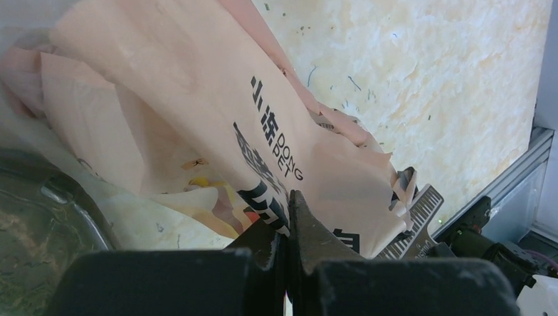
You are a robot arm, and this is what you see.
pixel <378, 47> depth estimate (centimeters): 30.5
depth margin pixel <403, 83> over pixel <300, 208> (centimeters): 22.5
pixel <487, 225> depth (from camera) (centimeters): 60.3
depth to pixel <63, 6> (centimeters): 18.1
